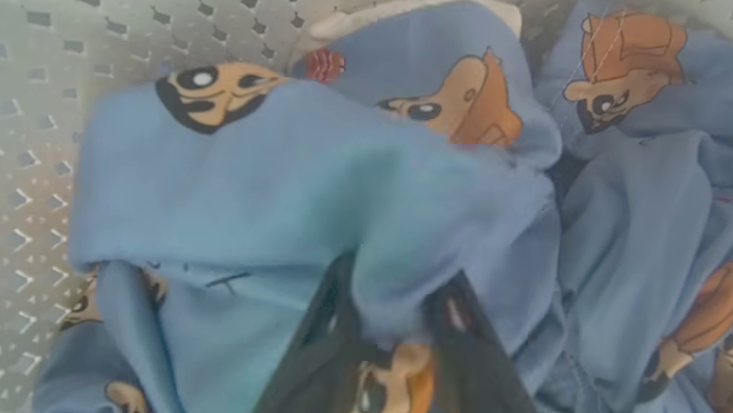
(1) Need to know if the point at x=290, y=199 is further from the camera than the point at x=586, y=294. True or false?
Solution: False.
(2) How distant is the clothes seen at x=264, y=175 from the point at x=586, y=294 (centimeters)? Round it. Say it as you would aloud.
Solution: Nine centimetres.
(3) Relative to the camera, is the clothes seen at x=264, y=175 nearer than the point at x=238, y=14? True or false?
Solution: True.
(4) Given the point at x=71, y=74 and the point at x=713, y=374, return the one closer to the camera.
Solution: The point at x=713, y=374.
(5) Guess how far the point at x=648, y=406 is from the lens. Give it in centimeters. Round it. Say it as you would aloud.
Solution: Twelve centimetres.
(6) What distance is the point at x=370, y=317 from the camera at (centimeters)? Round it. Say it as you would aloud.
Solution: Eight centimetres.
(7) How far apart are the point at x=648, y=406 and the point at x=238, y=14 in real space, point to point (centimeters)? Round it. Say it as you would aloud.
Solution: Fifteen centimetres.
(8) what's the real distance the point at x=290, y=199 to the point at x=370, y=317
Give it in centimeters. Round it. Say it as you would aloud.
Solution: Three centimetres.
